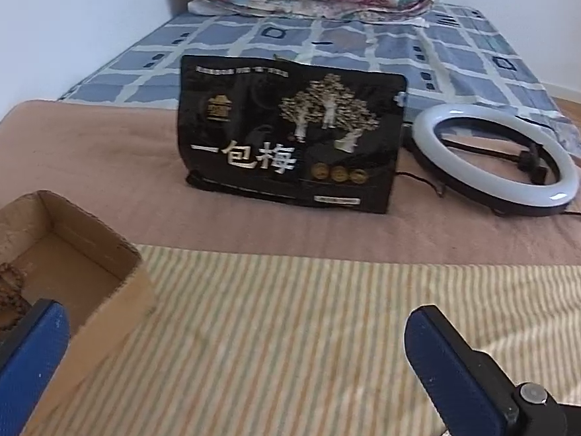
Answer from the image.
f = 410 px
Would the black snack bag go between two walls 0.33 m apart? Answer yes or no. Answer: yes
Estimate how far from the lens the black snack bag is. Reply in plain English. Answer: The black snack bag lies at roughly 0.413 m from the camera.
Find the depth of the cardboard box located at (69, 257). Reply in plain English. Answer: Relative to the camera, the cardboard box located at (69, 257) sits at a depth of 0.381 m.
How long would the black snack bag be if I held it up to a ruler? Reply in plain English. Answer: The length of the black snack bag is about 0.232 m.
